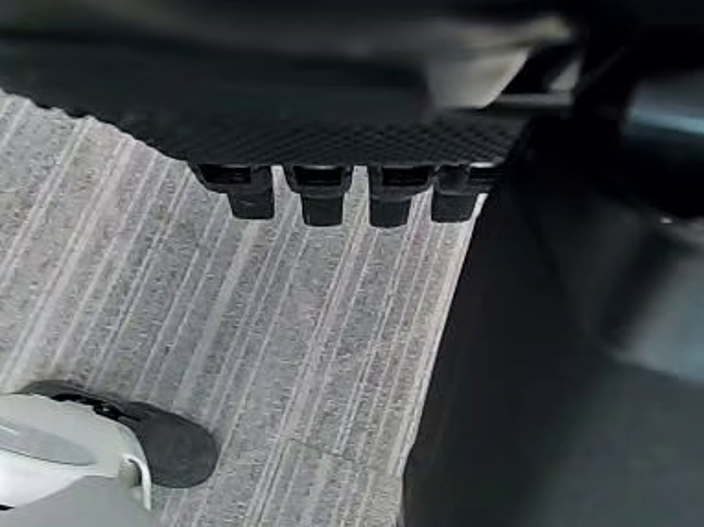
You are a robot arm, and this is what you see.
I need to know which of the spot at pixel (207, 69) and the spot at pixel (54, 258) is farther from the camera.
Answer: The spot at pixel (54, 258).
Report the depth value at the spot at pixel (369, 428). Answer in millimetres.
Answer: 596 mm.
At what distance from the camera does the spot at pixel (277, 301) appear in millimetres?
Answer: 601 mm.
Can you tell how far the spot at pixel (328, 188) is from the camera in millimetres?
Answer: 115 mm.
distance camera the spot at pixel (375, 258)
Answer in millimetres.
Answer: 646 mm.
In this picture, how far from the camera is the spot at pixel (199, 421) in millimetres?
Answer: 550 mm.
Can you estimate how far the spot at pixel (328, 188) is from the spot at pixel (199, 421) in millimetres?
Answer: 493 mm.
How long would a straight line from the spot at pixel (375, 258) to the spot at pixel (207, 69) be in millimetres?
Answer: 593 mm.
